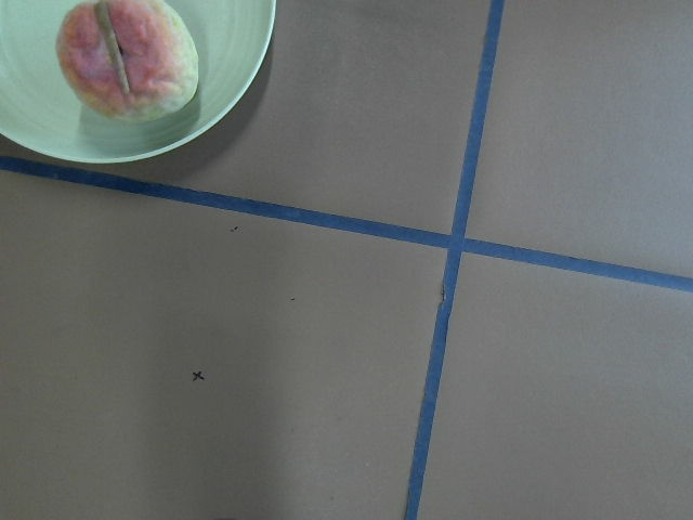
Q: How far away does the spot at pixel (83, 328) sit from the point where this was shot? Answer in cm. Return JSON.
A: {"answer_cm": 35.2}
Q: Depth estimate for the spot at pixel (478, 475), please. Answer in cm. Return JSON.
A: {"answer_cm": 36.6}
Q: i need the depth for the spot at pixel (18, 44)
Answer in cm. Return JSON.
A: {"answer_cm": 34.3}
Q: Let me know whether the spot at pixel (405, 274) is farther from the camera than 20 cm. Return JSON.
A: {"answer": true}
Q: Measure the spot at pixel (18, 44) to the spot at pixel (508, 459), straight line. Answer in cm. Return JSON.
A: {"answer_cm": 45.4}
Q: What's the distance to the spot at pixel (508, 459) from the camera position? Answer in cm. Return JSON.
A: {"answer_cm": 36.8}
